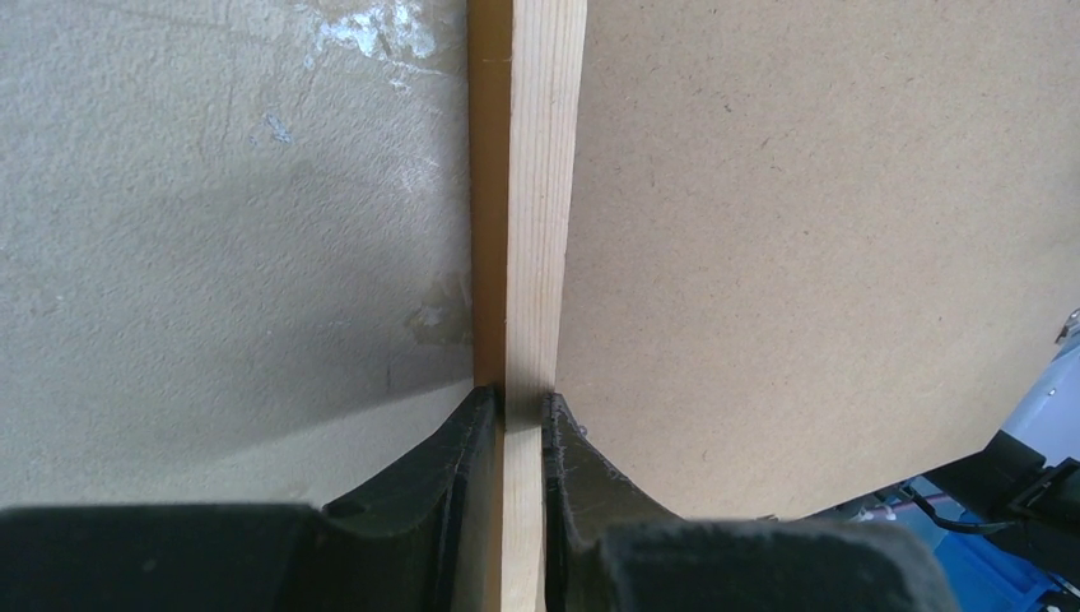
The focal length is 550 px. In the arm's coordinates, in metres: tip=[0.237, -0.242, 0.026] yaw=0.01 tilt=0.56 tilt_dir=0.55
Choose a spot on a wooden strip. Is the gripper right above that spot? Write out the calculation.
Wooden strip: at (530, 356)
Going straight down, the gripper lands at: (519, 400)
Error right in the picture ≈ 0.001 m
Error up in the picture ≈ 0.019 m
Picture right, in the arm's axes = (cos(yaw), sin(yaw)) = (cos(0.01), sin(0.01)) = (1.000, 0.010)
Picture up, in the arm's axes = (-sin(yaw), cos(yaw)) = (-0.010, 1.000)
Move = error right × picture right + error up × picture up = 0.001 × (1.000, 0.010) + 0.019 × (-0.010, 1.000) = (0.001, 0.019) m
Goal = tip + move = (0.237, -0.242) + (0.001, 0.019) = (0.238, -0.223) m
Distance to move = √(0.001² + 0.019²) = 0.019 m
Lined up (within 0.02 m)? 0.019 < 0.02, so yes
